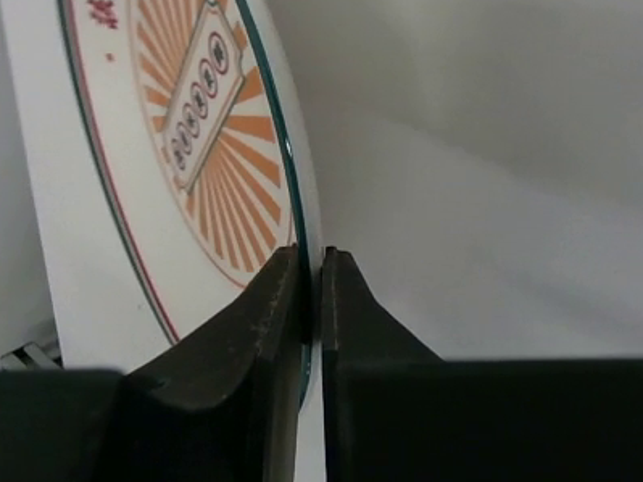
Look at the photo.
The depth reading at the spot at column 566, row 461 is 1.2 inches.
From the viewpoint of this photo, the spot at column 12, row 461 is 1.3 inches away.
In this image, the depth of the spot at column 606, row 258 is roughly 6.0 inches.
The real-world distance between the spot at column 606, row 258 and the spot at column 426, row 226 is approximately 2.1 inches.
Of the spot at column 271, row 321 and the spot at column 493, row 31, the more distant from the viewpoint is the spot at column 493, row 31.
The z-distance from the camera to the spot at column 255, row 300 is 4.3 inches.
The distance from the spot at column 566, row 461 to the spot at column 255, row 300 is 3.2 inches.
